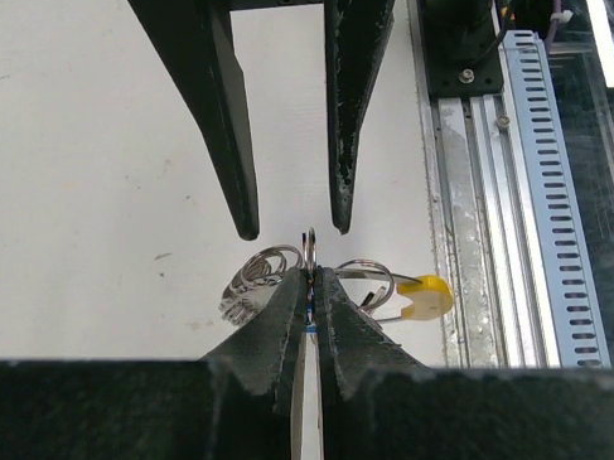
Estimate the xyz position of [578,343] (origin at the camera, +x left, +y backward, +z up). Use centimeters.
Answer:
(-21.4, -38.6, -9.0)

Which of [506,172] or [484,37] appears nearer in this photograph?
[506,172]

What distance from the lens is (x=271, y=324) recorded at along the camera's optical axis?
9.8 cm

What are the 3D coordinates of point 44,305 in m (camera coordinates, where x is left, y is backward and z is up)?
(0.223, -0.423, -0.064)

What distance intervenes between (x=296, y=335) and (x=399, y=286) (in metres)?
0.090

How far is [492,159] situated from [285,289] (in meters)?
0.367

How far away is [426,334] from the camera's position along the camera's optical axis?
1.291ft

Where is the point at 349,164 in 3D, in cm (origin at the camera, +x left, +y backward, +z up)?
(-1.2, -13.6, 1.8)

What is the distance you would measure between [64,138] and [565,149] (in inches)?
18.34

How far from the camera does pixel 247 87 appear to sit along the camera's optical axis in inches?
18.71

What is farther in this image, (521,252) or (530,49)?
(530,49)

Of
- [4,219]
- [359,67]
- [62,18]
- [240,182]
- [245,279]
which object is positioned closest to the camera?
[359,67]

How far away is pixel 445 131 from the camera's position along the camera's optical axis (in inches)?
17.72

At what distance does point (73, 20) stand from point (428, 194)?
0.409 m

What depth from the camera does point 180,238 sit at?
433 mm

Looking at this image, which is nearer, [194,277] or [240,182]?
[240,182]

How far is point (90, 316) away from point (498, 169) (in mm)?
375

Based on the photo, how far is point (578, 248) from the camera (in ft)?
1.340

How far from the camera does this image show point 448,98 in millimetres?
460

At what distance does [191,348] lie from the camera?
40.4 cm

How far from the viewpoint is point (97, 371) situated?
3.5cm

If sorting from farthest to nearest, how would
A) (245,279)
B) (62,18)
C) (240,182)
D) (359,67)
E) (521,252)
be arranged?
(62,18) → (521,252) → (245,279) → (240,182) → (359,67)

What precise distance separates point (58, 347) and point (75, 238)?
94 mm
